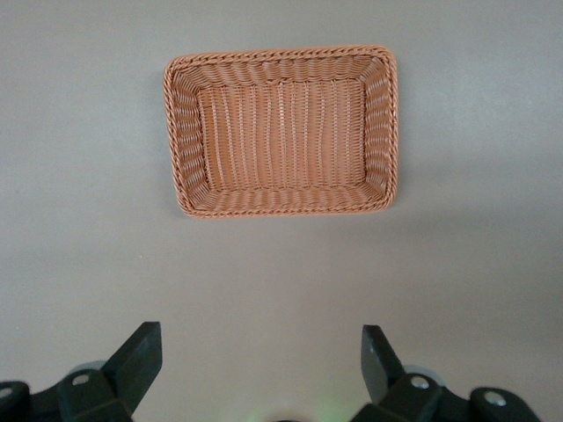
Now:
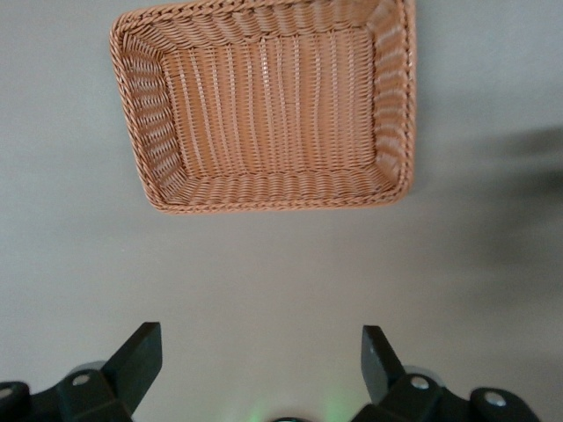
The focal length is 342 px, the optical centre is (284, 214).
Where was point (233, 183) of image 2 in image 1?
[250, 195]
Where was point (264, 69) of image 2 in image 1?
[280, 105]
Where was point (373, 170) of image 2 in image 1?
[364, 186]
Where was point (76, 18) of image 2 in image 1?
[128, 58]
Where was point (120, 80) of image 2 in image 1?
[168, 106]
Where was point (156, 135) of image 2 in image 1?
[189, 153]
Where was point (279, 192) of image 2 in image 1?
[290, 202]
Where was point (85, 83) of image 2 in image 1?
[128, 109]
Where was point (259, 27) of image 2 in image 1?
[280, 74]
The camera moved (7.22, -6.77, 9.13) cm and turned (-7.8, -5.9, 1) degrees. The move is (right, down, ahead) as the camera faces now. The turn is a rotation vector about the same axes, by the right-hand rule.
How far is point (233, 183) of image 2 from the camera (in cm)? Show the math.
Match in image 1: (250, 195)
Lens distortion: small
Corrected for the turn = (250, 195) rotated by (7.8, 5.9, -1) degrees = (284, 148)
Parallax in x = 284 − 233 = 51 px
Pixels from centre = 284 − 284 = 0 px
Depth = (focal length × move right − pixels from centre × move ahead) ÷ parallax = (342 × 7.22 − 0 × 9.13) ÷ 51 = (2469.24 − 0) ÷ 51 = 2469.24 ÷ 51 = 48.4 cm
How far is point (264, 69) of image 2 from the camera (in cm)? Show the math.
Match in image 1: (280, 105)
Lens distortion: small
Corrected for the turn = (280, 105) rotated by (7.8, 5.9, -1) degrees = (314, 50)
Parallax in x = 314 − 264 = 50 px
Pixels from centre = 314 − 284 = 30 px
Depth = (focal length × move right − pixels from centre × move ahead) ÷ parallax = (342 × 7.22 − 30 × 9.13) ÷ 50 = (2469.24 − 273.9) ÷ 50 = 2195.34 ÷ 50 = 43.9 cm
